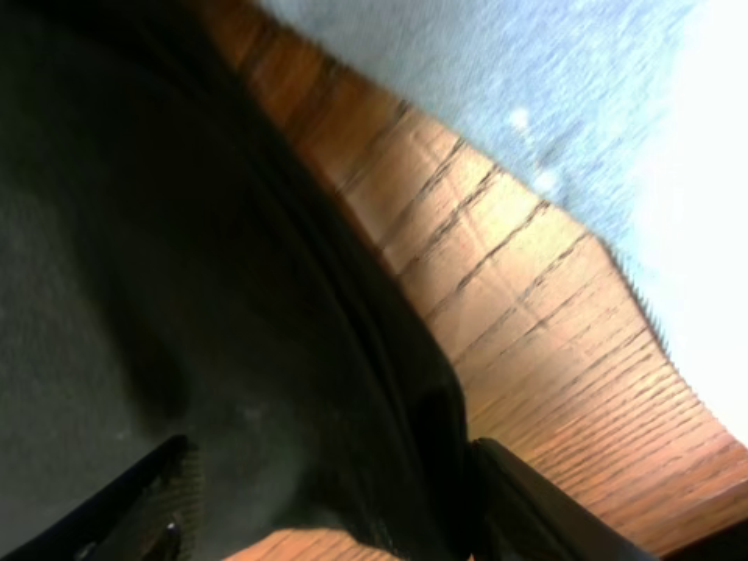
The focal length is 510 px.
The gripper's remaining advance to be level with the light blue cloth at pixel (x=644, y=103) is 0.8 centimeters.
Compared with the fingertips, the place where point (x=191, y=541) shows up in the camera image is lower.
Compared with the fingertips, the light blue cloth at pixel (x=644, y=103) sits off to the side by 4.8 centimeters right.
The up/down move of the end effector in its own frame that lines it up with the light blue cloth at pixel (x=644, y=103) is 6.4 centimeters up.
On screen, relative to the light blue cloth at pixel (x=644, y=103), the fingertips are lower.
